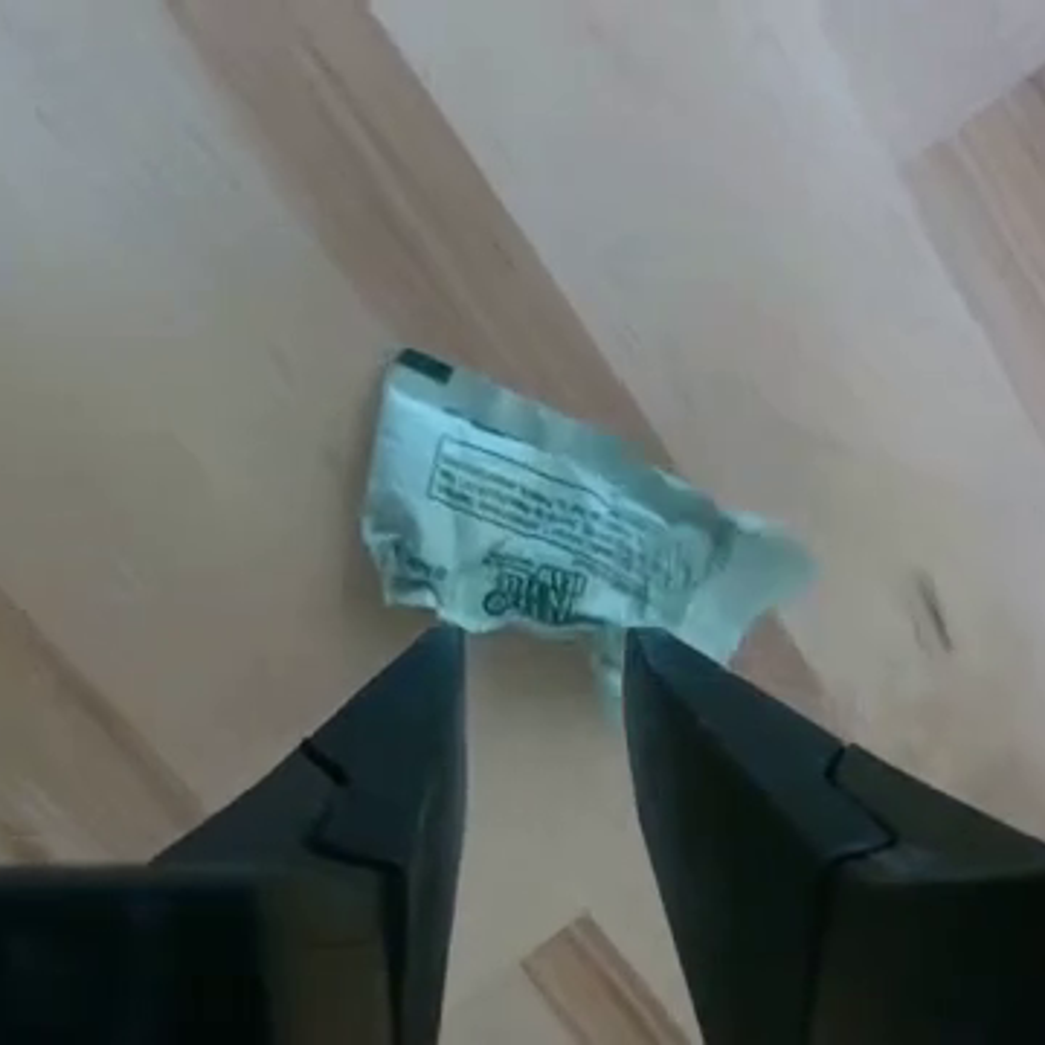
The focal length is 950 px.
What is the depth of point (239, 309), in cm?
10.7
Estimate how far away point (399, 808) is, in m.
0.066
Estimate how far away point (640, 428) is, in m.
0.117
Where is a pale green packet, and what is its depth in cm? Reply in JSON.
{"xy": [529, 532], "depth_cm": 11.4}
